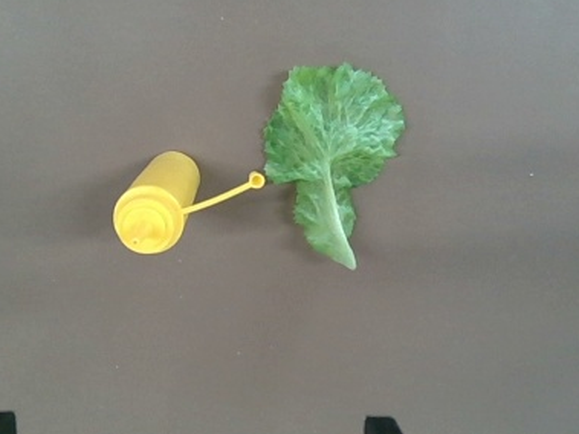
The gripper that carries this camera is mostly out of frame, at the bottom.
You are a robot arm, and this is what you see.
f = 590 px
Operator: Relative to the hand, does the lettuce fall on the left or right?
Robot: right
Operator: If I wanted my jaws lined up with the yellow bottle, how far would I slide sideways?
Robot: left by 4.1 cm
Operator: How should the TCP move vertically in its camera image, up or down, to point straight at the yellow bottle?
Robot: up
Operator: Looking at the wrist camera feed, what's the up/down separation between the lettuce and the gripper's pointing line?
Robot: up by 9.4 cm
